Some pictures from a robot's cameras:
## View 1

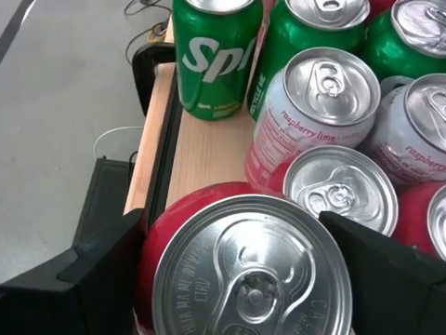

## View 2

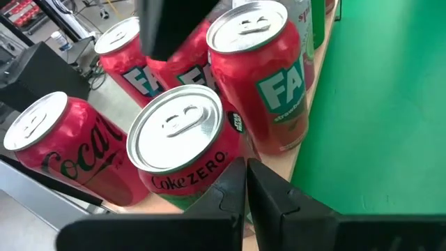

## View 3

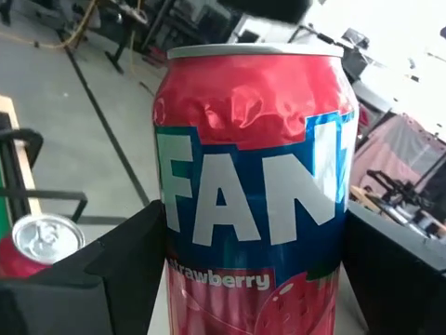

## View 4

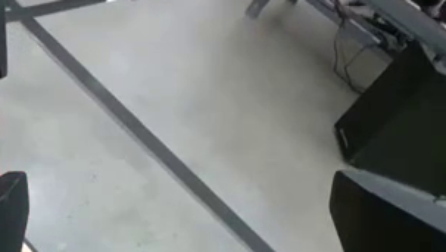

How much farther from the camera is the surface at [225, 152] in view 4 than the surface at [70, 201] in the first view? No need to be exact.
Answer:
77cm
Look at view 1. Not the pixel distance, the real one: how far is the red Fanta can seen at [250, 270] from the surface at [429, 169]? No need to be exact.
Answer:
14cm
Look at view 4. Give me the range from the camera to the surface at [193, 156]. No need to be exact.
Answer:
179cm
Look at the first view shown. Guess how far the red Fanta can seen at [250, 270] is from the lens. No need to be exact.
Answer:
8cm
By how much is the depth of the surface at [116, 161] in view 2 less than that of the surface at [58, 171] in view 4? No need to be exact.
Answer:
123cm
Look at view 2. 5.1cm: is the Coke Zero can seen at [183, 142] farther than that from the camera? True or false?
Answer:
true
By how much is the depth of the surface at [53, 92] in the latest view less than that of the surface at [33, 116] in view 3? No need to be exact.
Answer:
65cm
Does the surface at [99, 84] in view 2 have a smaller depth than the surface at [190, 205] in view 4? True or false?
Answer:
false
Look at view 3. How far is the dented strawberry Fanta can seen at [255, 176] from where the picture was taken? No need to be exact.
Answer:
8cm
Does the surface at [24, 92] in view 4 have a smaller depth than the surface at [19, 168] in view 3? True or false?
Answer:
false
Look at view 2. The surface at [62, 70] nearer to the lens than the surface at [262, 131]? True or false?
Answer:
false
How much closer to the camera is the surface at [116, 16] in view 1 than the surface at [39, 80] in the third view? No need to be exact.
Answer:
131cm
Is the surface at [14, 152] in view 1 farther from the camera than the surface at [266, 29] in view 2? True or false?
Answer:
true
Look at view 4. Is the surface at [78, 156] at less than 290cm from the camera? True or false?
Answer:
true
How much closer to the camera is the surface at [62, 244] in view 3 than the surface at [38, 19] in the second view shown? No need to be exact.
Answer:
383cm
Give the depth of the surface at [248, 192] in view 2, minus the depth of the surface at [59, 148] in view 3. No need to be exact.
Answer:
-206cm
